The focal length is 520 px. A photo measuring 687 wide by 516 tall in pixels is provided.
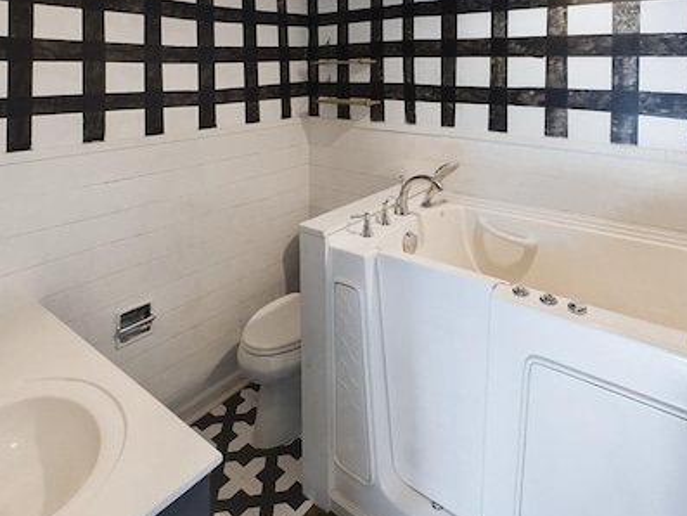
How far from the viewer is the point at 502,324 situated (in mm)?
1485

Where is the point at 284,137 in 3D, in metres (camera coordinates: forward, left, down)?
(2.86, 0.32, -0.67)

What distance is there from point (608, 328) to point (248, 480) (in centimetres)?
160

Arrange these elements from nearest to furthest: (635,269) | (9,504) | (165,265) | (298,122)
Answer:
(9,504) < (635,269) < (165,265) < (298,122)

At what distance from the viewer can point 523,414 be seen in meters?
1.47

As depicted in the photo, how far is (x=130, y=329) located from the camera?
2.29 meters

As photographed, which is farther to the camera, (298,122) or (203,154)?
(298,122)

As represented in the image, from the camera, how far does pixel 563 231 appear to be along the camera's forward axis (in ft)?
6.98

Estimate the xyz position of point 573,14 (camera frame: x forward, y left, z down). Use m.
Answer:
(1.99, -0.94, -0.99)

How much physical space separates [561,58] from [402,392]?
1.49 m

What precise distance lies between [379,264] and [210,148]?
45.6 inches

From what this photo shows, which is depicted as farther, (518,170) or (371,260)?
(518,170)

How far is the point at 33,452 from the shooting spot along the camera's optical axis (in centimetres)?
136

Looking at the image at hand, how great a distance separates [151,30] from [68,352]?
4.43 feet

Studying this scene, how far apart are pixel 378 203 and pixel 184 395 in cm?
132

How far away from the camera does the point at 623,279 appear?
6.58 ft

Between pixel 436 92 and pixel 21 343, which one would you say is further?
pixel 436 92

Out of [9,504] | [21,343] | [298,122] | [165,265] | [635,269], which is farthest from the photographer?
[298,122]

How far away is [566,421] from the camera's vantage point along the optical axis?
1384mm

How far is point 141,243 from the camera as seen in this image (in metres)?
2.26

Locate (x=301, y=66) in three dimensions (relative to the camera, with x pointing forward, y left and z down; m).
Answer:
(2.89, 0.23, -1.09)

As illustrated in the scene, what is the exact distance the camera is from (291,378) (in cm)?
241

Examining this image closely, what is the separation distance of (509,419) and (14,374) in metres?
1.37
